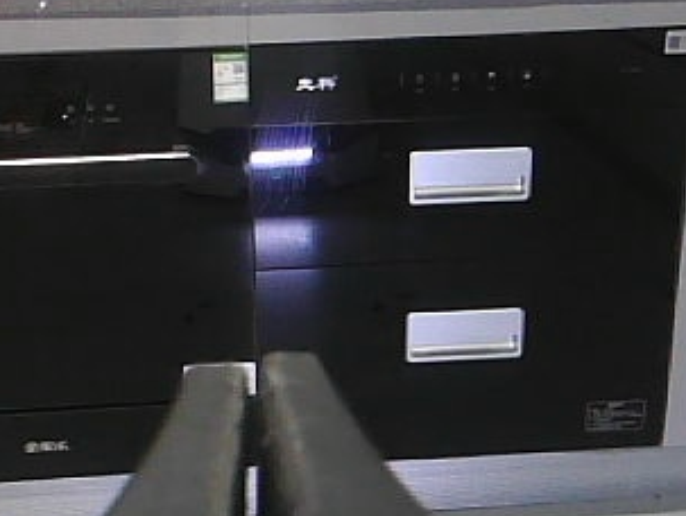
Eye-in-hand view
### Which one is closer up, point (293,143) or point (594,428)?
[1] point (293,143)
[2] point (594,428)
[1]

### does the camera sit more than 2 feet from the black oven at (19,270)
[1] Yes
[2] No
[1]

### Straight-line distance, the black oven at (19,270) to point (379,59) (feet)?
2 feet.

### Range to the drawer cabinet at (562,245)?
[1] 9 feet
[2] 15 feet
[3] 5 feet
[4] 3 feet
[3]

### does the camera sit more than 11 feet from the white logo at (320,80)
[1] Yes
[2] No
[2]

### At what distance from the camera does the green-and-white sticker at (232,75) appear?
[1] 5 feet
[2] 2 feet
[1]

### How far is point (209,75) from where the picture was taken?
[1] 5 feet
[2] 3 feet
[1]

